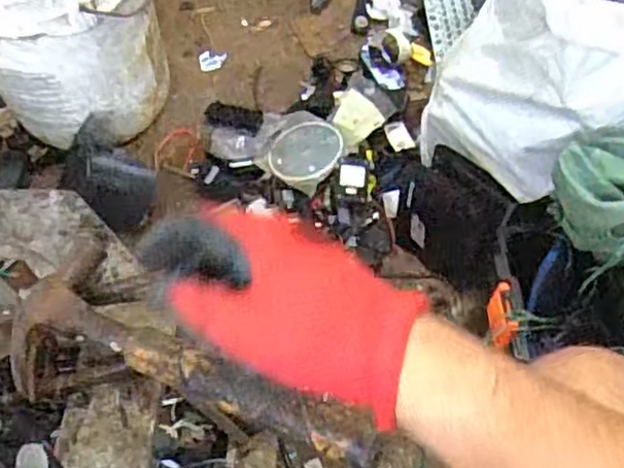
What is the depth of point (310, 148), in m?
1.054
